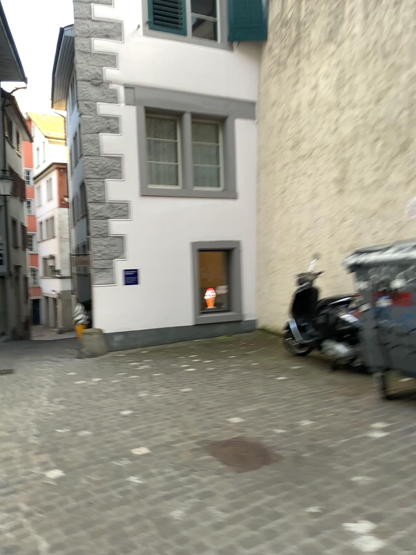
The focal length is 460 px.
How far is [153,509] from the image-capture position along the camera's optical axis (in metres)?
2.42

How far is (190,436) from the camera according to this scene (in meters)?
3.42

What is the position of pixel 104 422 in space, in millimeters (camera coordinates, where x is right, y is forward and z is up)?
(-881, 3928, -1293)

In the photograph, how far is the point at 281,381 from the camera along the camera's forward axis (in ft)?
15.8

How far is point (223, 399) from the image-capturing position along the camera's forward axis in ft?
14.2

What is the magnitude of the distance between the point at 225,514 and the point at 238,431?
1.12m

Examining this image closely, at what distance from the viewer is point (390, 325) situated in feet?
11.9

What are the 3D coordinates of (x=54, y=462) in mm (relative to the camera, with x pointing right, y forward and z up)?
(-1058, 3178, -1316)

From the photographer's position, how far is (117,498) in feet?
8.42

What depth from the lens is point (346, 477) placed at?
8.35 feet

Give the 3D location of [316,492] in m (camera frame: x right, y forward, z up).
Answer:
(0.58, 2.42, -1.16)

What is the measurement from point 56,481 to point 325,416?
1.99 m

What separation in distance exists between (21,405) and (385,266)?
3815 mm

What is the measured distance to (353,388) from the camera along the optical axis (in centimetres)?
426

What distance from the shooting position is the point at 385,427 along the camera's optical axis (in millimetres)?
3211
